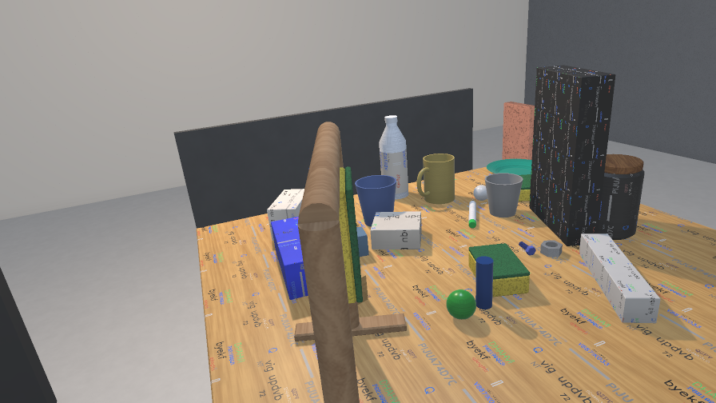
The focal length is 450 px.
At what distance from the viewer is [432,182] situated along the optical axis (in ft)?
3.479

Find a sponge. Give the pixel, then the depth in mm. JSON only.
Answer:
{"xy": [504, 269], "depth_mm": 704}

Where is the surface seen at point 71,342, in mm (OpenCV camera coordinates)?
(-1278, 629, 2010)

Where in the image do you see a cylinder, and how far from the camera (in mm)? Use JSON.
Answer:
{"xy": [484, 282], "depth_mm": 658}

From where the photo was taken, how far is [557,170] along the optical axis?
2.765 ft

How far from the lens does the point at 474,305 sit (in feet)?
2.103

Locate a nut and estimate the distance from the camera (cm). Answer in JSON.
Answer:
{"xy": [550, 249], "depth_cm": 79.4}

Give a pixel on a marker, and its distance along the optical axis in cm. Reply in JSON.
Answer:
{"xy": [472, 214], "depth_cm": 96.3}

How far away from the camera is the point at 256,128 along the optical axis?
1.280 m

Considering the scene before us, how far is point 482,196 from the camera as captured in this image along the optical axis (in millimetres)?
1052

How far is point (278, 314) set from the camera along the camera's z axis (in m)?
0.709

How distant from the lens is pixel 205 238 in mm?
1006

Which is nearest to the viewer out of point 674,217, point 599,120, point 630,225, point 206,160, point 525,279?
point 525,279

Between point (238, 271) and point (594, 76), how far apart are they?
0.703 metres

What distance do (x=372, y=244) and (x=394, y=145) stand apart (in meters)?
0.299

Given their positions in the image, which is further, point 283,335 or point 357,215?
point 357,215

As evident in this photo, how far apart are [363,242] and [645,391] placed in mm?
486

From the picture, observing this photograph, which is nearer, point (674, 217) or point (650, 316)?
point (650, 316)

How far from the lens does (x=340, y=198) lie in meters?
0.386

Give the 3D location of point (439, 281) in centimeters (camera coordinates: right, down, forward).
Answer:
(13.6, 13.5, 75.7)

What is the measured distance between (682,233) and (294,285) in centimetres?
71.8
